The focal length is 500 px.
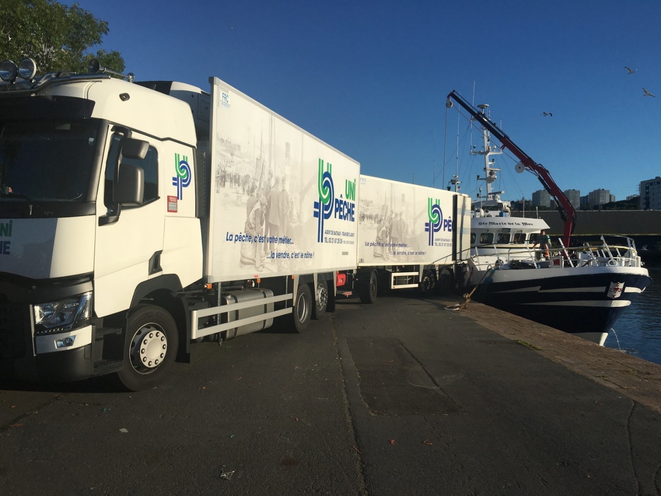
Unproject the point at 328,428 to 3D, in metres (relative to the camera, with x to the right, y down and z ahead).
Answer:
(-0.02, 1.72, 4.82)

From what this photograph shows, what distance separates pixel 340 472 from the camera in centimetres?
389

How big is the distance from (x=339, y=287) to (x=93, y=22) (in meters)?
11.5

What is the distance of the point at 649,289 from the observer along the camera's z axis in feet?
103

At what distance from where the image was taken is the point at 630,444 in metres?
4.64

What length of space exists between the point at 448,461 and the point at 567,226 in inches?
944

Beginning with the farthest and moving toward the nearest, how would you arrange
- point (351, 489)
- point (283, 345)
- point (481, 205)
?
1. point (481, 205)
2. point (283, 345)
3. point (351, 489)

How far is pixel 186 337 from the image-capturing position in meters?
6.16

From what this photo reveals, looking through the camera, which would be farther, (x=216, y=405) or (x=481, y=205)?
(x=481, y=205)

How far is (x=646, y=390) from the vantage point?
657cm

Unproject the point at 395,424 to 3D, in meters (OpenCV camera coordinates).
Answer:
(0.64, 1.74, 4.96)

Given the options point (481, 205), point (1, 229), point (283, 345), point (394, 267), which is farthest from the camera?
point (481, 205)

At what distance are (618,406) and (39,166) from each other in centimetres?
671

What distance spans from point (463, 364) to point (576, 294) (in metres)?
8.45

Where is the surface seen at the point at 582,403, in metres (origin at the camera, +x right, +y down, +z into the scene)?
(2.93, 1.81, 5.88)

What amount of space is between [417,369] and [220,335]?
2.87 meters

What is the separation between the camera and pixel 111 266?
4.96 m

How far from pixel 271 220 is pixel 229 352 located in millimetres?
2224

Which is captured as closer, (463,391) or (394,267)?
(463,391)

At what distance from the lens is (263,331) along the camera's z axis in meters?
10.1

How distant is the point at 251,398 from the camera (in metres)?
5.68

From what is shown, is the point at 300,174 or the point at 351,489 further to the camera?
the point at 300,174

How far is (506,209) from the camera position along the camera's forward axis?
23.0 m
